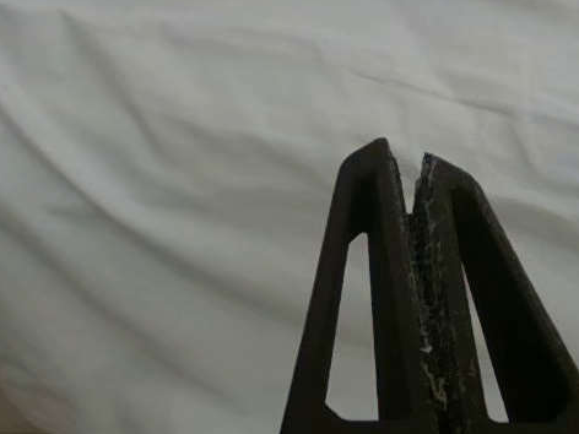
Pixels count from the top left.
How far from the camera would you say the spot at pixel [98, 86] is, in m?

~0.348 meters

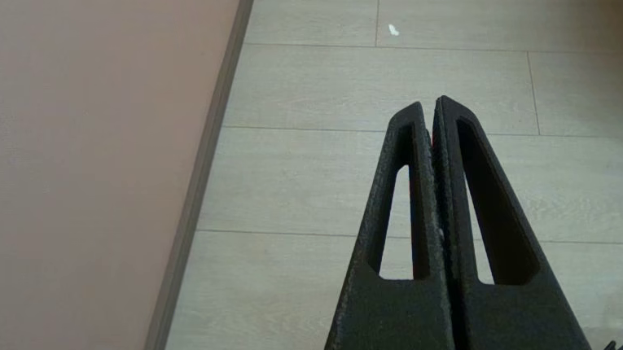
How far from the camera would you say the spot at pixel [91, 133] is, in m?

~0.594 meters

